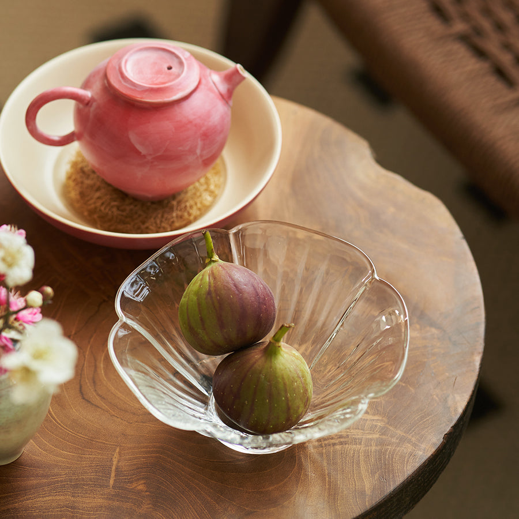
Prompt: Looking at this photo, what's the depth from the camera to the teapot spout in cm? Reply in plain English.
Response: From the viewpoint of this photo, the teapot spout is 58.8 cm away.

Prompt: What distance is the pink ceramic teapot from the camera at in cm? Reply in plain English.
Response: Looking through the camera, the pink ceramic teapot is about 55.8 cm away.

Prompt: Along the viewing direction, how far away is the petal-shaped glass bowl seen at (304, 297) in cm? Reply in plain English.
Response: Looking through the camera, the petal-shaped glass bowl seen at (304, 297) is about 55.2 cm away.

